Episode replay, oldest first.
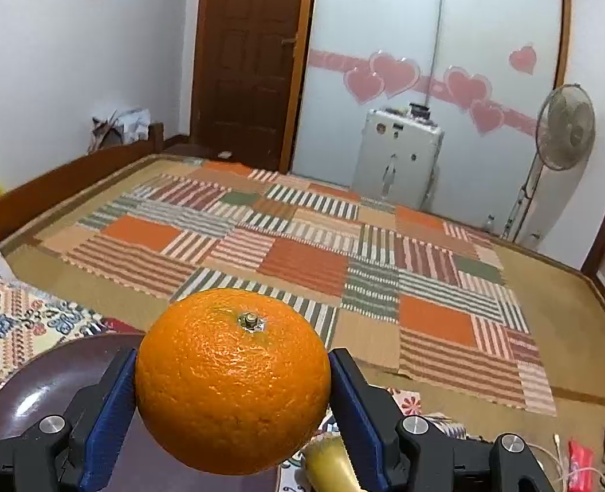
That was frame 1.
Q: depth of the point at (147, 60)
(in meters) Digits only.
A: 1.99
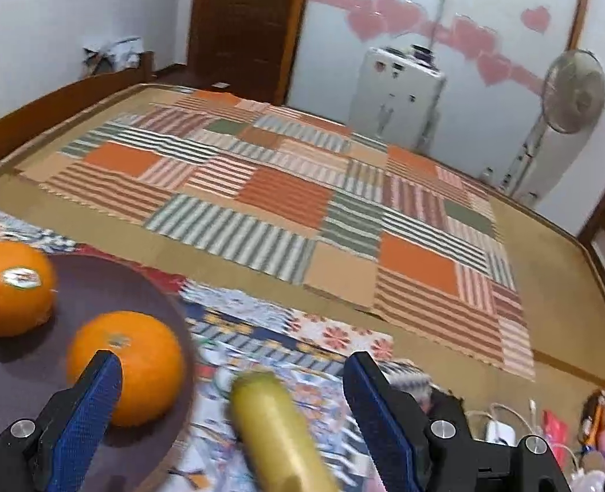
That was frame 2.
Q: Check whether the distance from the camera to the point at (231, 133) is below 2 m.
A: yes
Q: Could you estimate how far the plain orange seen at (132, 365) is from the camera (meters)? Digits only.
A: 0.15
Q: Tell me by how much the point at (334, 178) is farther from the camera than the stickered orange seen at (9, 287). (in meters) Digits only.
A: 0.72
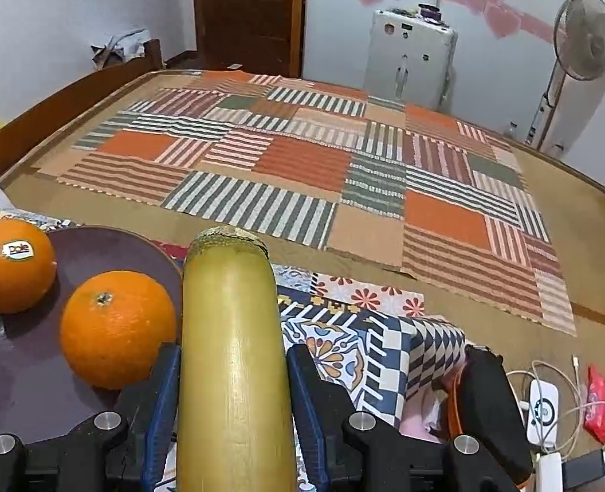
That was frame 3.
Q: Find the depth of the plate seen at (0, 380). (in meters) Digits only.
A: 0.15
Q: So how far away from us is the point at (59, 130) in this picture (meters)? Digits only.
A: 0.78
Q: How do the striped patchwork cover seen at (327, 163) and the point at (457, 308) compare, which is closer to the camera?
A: point at (457, 308)
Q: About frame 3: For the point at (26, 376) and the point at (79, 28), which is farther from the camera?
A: point at (79, 28)
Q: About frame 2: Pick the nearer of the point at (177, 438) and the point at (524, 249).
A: point at (177, 438)
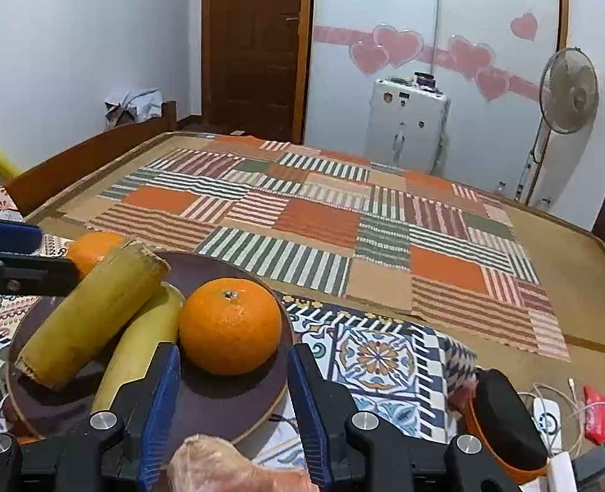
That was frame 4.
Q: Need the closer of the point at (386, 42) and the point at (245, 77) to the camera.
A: point at (386, 42)
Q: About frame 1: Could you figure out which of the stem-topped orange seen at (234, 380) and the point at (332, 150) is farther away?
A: point at (332, 150)
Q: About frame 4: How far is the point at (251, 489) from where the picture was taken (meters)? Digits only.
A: 0.13
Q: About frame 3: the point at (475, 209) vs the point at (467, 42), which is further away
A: point at (467, 42)
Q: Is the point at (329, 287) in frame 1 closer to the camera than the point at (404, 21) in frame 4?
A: yes
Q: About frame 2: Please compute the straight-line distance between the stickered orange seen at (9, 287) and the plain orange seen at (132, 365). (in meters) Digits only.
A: 0.09
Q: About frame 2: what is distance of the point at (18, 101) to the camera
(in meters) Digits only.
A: 1.13
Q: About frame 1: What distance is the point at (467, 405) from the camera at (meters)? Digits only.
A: 0.51
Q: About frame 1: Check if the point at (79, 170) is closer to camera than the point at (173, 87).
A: yes
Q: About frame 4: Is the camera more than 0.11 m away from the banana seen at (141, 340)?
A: yes
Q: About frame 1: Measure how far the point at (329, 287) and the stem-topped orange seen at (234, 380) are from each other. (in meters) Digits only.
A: 0.65
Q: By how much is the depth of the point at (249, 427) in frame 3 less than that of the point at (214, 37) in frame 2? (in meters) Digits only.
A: 2.24
